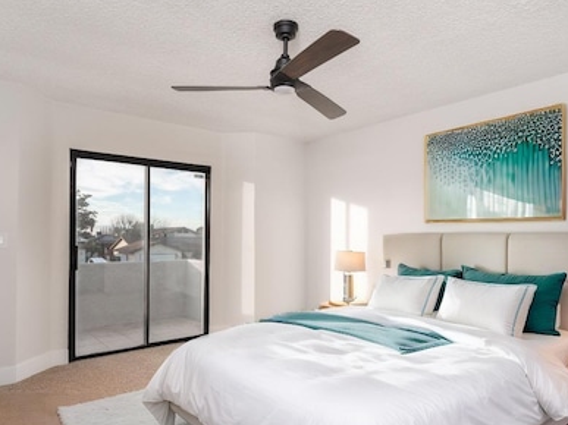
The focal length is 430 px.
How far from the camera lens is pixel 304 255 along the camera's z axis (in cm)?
564

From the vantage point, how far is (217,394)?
81.8 inches

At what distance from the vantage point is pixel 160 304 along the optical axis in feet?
15.8

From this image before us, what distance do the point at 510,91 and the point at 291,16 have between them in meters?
2.20

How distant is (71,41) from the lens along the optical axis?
290 cm

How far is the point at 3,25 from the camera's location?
2.69 metres

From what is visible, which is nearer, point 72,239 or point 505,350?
point 505,350

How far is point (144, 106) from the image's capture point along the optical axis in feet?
14.0

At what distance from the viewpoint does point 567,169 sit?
10.9 ft

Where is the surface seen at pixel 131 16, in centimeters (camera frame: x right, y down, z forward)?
(-90, -115, 257)

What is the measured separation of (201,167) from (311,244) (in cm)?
170

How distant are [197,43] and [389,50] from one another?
1.30 meters

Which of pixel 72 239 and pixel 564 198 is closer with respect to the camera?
pixel 564 198

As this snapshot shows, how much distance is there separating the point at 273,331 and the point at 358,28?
1966 mm

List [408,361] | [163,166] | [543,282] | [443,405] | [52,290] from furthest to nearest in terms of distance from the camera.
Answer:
[163,166]
[52,290]
[543,282]
[408,361]
[443,405]

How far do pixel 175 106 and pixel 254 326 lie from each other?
2454 millimetres

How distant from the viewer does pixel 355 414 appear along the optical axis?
156 cm

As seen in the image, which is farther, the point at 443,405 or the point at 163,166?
the point at 163,166

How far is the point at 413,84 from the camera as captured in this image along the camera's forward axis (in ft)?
11.8

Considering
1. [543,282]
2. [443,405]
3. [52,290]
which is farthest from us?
[52,290]

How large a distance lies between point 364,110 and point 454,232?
1466 millimetres

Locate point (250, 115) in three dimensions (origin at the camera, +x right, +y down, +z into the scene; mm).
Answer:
(-355, -1011, 4521)

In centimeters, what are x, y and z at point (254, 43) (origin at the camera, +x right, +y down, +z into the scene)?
(-19, -111, 287)
